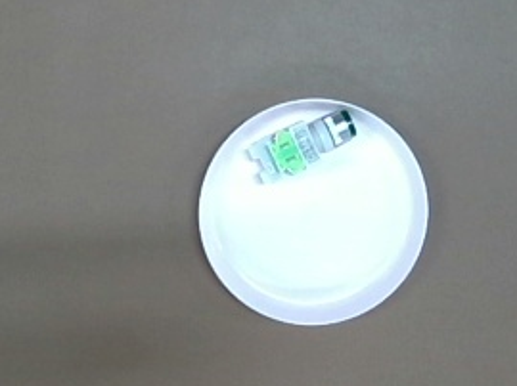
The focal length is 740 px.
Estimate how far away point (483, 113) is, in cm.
60.0
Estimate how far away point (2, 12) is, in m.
0.600
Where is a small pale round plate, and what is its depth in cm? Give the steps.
Location: (316, 245)
Endpoints: (200, 212), (427, 212)
Size in the image = 427 - 200 = 227 px
True size: about 18.5 cm
Distance = focal length * true size / size in the image = 740 * 18.5 / 227 = 60.3 cm
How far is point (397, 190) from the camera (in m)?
0.607
